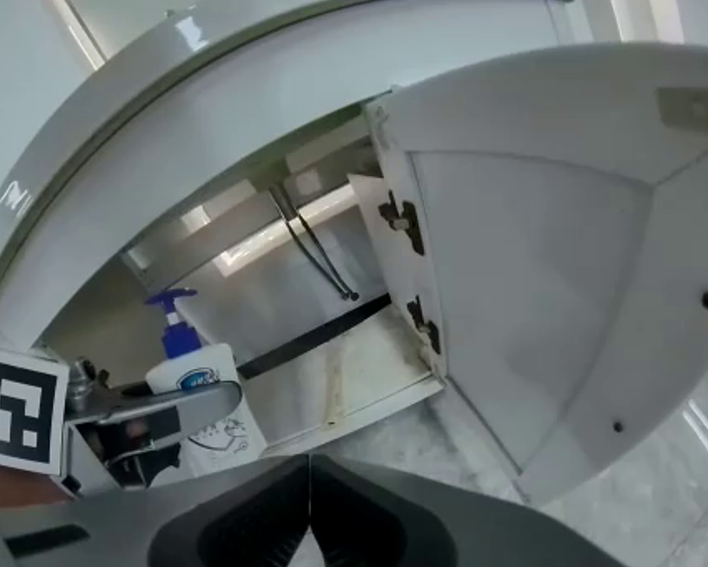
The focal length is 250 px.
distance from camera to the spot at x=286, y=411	49.6 cm
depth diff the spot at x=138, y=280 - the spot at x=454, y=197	36.1 cm
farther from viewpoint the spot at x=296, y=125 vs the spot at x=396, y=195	the spot at x=396, y=195
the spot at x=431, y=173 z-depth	20.4 cm
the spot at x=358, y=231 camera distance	77.0 cm
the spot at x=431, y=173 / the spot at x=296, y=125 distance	12.6 cm
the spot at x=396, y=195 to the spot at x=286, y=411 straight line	47.8 cm
